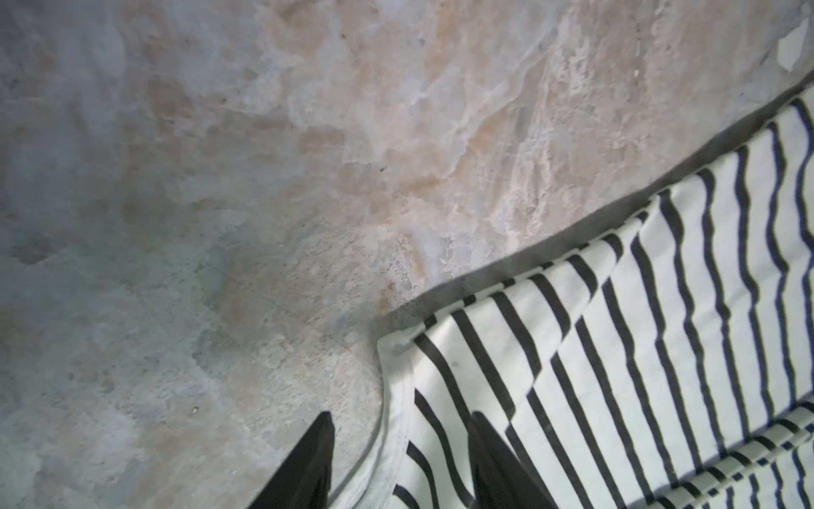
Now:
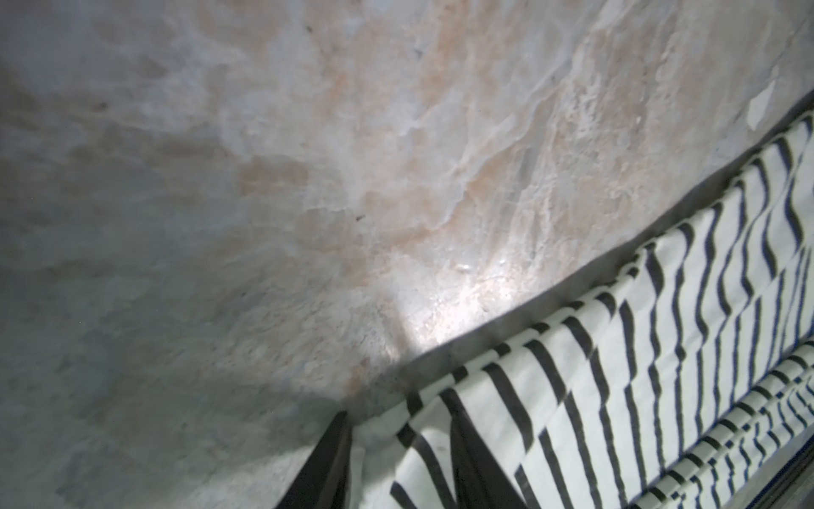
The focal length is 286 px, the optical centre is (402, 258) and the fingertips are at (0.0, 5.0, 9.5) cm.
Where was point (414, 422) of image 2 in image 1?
[429, 333]
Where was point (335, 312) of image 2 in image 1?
[367, 243]
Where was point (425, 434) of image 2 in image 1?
[441, 349]
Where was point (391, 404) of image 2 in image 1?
[413, 324]
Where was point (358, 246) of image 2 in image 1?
[383, 191]
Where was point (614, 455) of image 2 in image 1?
[652, 417]
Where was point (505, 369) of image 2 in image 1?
[509, 296]
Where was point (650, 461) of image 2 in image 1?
[703, 435]
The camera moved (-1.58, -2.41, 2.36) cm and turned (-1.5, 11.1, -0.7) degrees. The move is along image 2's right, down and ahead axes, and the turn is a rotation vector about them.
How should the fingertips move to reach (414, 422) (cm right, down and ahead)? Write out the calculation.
Match in image 1: (429, 333)
Lens distortion: small
Corrected for the turn = (429, 333) rotated by (1.5, -11.1, 0.7) degrees = (373, 325)
Disparity in y = 325 - 422 = -97 px
Pixels from centre = 325 - 258 = 67 px
Depth = (focal length * move down - pixels from centre * move ahead) / disparity = (286 * (-2.41) - 67 * 2.36) / (-97) = (-689.26 - 158.12) / (-97) = -847.38 / (-97) = 8.7 cm
Right of the camera ~ 0.4 cm
Down from the camera ~ 4.7 cm
From the fingertips = (right, down, depth) - fingertips = (0.4, 4.7, 8.7) - (0.0, 5.0, 9.5) = (0.4, -0.3, -0.8) cm
Would the fingertips close on that exact spot? yes
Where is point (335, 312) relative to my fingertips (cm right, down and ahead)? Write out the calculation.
Match in image 1: (367, 243)
Lens distortion: small
Corrected for the turn = (367, 243) rotated by (1.5, -11.1, 0.7) degrees = (309, 234)
Disparity in y = 234 - 312 = -78 px
Pixels from centre = 234 - 258 = -24 px
Depth = (focal length * move down - pixels from centre * move ahead) / disparity = (286 * (-2.41) - (-24) * 2.36) / (-78) = (-689.26 - (-56.64)) / (-78) = -632.62 / (-78) = 8.1 cm
Right of the camera = (x - centre x) * depth / focal length = (335 - 402) * 8.1 / 286 = -1.9 cm
Down from the camera = (y - centre y) * depth / focal length = (312 - 258) * 8.1 / 286 = 1.5 cm
From the fingertips = (right, down, depth) - fingertips = (-1.9, 1.5, 8.1) - (0.0, 5.0, 9.5) = (-1.9, -3.5, -1.4) cm
Would the fingertips close on that exact spot? no
